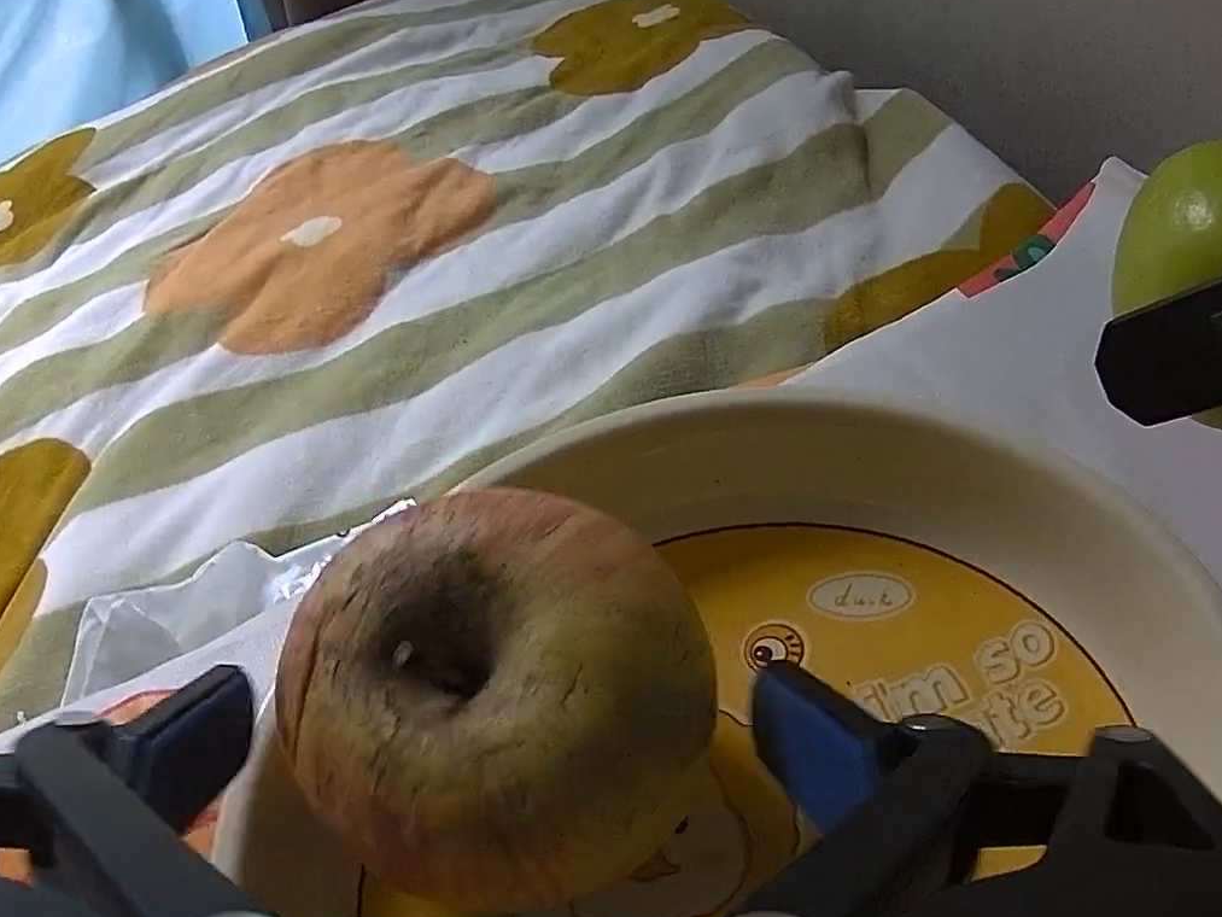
### width of the brownish apple? Tell me briefly.
Looks like 7cm.

### Can you estimate how far the flowered striped quilt located at (432,227) is from the brownish apple located at (492,679)? Tell me briefly.
Around 59cm.

### Give the depth of the flowered striped quilt relative to the camera. Tell me briefly.
68cm.

### What's the depth to the brownish apple? Tell me briefly.
About 13cm from the camera.

